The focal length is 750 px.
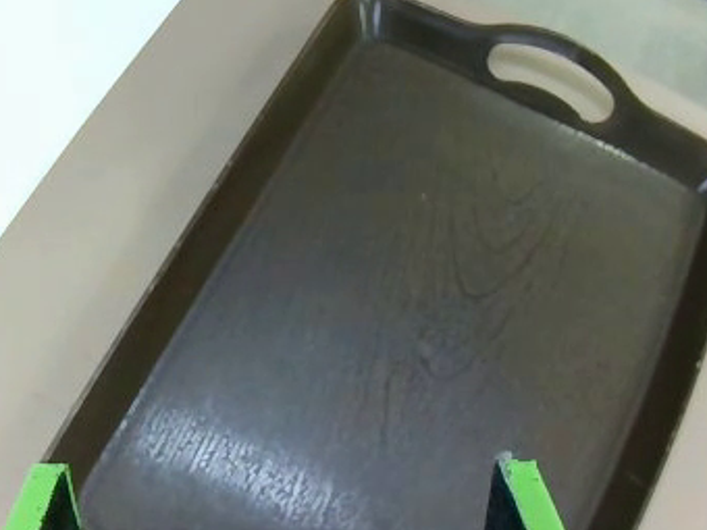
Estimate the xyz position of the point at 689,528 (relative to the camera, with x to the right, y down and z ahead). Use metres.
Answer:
(0.198, 0.152, 0.390)

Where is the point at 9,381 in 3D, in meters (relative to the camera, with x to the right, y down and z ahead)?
(-0.197, 0.068, 0.397)

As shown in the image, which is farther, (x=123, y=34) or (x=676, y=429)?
(x=123, y=34)

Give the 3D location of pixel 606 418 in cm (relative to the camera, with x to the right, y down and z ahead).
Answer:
(14.2, 8.6, 40.0)

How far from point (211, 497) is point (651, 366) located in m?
0.26

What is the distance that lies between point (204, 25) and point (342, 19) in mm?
96

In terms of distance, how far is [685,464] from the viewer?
402 mm

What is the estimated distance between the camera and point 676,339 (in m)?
0.41

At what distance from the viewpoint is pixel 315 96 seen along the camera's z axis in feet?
1.49

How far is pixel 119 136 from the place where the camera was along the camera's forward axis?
1.478 ft

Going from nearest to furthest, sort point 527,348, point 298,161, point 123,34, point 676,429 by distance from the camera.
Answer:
point 676,429 < point 527,348 < point 298,161 < point 123,34

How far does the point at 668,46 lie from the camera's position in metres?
1.65

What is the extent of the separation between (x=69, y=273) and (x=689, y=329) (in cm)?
36.5

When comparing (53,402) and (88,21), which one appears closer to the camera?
(53,402)

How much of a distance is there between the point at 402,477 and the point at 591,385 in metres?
0.12

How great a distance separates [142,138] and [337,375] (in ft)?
0.63

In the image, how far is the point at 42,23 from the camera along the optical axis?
47.8 centimetres

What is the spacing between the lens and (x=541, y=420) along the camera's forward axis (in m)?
0.40

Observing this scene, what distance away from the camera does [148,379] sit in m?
0.40

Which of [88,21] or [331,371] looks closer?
[331,371]

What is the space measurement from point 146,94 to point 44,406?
0.21m

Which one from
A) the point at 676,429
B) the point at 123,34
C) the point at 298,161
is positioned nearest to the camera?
the point at 676,429

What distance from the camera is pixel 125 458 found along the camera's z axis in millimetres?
383
